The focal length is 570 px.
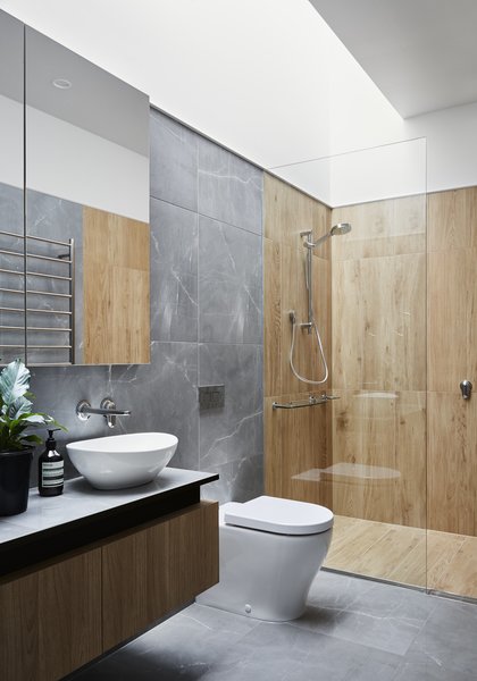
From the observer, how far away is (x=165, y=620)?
2.56m

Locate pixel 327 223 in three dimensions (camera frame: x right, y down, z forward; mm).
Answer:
(482, -635, 3082)

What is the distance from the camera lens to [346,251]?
3.04 m

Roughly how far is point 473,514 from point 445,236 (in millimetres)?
1795

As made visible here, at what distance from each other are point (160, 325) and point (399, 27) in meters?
1.84

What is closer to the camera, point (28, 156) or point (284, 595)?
point (28, 156)

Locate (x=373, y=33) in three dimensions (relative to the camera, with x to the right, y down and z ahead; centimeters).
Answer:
(66, -151, 281)

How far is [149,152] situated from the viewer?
2.46m

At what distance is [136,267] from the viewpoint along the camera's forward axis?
2379 millimetres

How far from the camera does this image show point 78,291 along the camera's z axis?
6.93 ft

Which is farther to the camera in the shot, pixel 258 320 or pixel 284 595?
pixel 258 320

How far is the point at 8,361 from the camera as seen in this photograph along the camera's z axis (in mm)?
1844

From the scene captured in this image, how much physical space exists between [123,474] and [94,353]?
1.72 ft

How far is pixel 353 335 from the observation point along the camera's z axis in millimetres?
3033

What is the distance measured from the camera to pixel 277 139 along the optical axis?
3445 millimetres

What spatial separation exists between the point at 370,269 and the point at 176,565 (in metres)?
1.79

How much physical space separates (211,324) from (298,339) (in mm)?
537

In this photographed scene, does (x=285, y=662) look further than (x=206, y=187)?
No

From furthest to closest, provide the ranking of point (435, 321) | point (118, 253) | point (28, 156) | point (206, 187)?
point (435, 321)
point (206, 187)
point (118, 253)
point (28, 156)

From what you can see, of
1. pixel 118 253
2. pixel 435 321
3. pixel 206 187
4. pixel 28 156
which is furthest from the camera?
pixel 435 321

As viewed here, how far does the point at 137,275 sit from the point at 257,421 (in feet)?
3.99

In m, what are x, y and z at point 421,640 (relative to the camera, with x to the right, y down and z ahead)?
(0.76, 1.25, 2.38)

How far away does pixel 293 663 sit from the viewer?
7.24 feet
